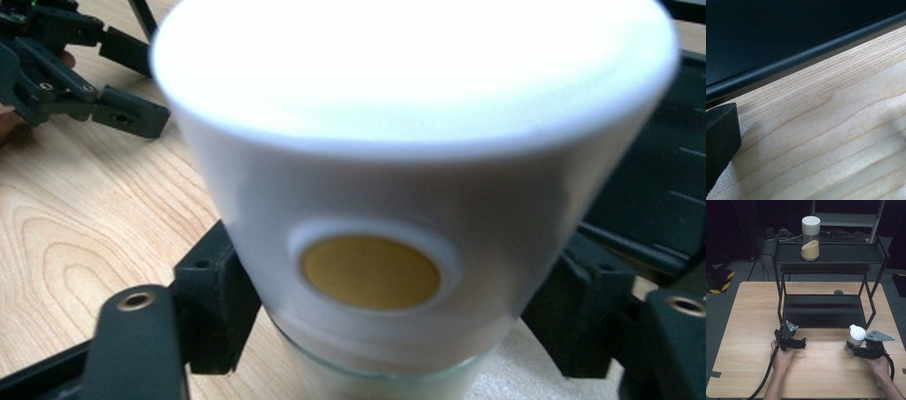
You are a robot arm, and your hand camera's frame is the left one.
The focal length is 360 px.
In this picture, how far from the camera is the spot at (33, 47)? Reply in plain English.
The spot at (33, 47) sits about 19.1 cm away.

